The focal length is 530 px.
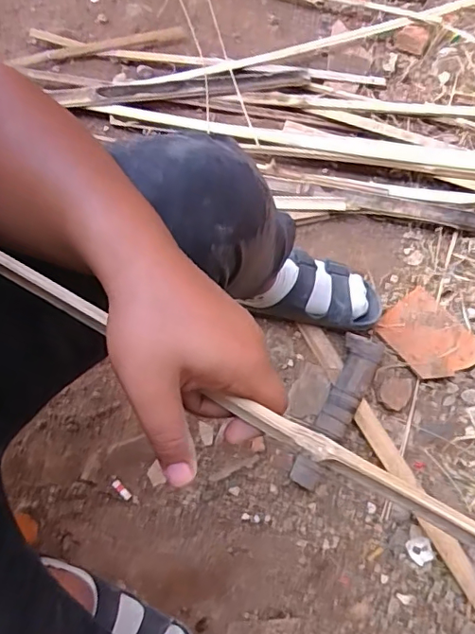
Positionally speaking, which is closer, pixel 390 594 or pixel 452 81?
pixel 390 594

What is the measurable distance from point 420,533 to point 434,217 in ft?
1.68

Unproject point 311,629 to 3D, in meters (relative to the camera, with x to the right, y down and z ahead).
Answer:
(0.101, 0.425, 0.723)

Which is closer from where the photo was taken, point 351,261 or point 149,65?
point 351,261

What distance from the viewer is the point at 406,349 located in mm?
846

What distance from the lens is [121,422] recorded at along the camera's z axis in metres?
0.77

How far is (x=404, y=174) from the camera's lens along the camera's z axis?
0.96m

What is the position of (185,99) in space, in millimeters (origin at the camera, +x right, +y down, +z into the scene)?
(-95, -398, 976)

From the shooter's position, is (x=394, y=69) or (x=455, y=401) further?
(x=394, y=69)

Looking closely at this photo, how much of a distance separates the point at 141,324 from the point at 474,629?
27.94 inches

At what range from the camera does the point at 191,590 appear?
28.60 inches

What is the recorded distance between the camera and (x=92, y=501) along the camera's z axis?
2.448 feet

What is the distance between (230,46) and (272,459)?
81.5cm

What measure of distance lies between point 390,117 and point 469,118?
0.14 m

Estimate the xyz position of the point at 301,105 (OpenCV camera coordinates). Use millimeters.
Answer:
(119, -396, 997)

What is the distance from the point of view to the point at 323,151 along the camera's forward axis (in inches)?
37.61

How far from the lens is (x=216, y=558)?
0.74 m

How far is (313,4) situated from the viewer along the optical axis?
111.7 cm

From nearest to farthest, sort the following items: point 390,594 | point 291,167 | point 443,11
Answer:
point 390,594 < point 291,167 < point 443,11

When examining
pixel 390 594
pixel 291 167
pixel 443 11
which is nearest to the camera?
pixel 390 594

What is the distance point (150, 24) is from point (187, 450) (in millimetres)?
1019

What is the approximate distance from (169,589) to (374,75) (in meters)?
0.98

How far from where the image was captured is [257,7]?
112.3cm
